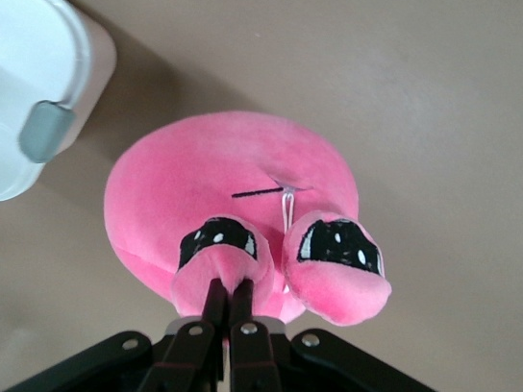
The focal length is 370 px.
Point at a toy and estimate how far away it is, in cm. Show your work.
Pixel: (233, 196)
Edges: (105, 207), (357, 222)
Apparent size = √((357 - 105)² + (222 - 207)²) = 252 px
Physical size ≈ 14.4 cm
Distance from the camera = focal length · physical size / apparent size = 370 · 14.4 / 252 = 21.1 cm
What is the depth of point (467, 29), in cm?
46.0
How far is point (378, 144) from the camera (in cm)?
50.6
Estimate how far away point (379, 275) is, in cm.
16.8
